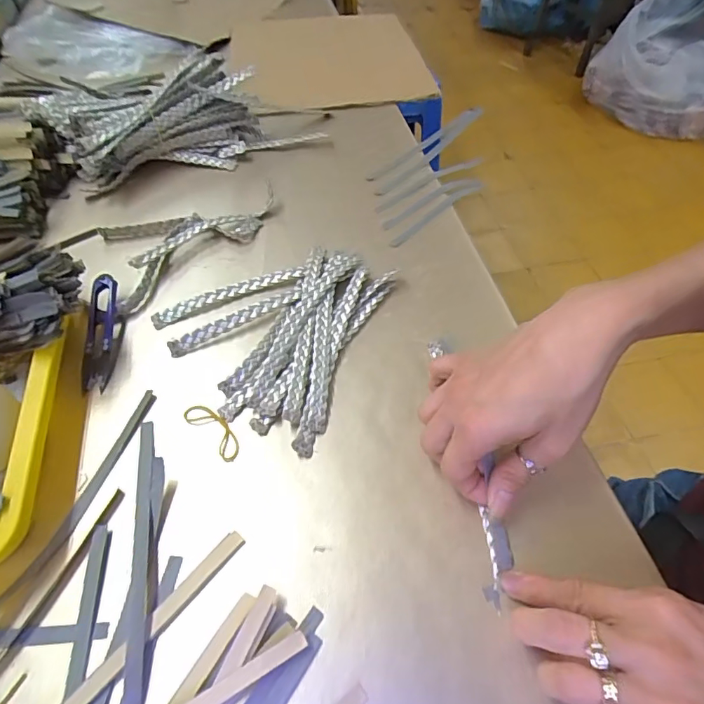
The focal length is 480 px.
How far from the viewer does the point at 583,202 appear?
1.73 meters

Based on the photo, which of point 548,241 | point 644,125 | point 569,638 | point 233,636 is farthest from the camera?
point 644,125

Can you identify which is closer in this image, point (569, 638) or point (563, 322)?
point (569, 638)

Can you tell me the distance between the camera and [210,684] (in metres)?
0.24

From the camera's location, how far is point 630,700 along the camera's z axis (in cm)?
20.0

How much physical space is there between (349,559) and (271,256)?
0.895 ft

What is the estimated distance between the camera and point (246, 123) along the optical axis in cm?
54.2

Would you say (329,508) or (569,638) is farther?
(329,508)

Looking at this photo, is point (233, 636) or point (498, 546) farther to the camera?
point (498, 546)

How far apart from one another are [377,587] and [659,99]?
2.12m

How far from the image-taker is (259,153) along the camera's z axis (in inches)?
21.25

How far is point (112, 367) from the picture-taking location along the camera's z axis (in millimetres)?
367

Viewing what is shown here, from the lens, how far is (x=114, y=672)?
0.24 metres

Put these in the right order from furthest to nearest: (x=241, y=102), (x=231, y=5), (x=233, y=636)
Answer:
(x=231, y=5), (x=241, y=102), (x=233, y=636)

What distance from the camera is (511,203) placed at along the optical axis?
165.6 cm

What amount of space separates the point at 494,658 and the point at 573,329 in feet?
0.59

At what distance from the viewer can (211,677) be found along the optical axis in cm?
23.9

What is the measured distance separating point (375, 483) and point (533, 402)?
0.379ft

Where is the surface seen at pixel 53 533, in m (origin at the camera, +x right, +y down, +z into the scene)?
(-0.182, 0.111, 0.292)

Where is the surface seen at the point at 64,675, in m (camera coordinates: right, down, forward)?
(-0.148, 0.166, 0.246)

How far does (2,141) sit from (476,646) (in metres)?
0.57

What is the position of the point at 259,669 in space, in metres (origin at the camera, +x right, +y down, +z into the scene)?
(-0.046, 0.160, 0.241)

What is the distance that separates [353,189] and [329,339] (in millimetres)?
201
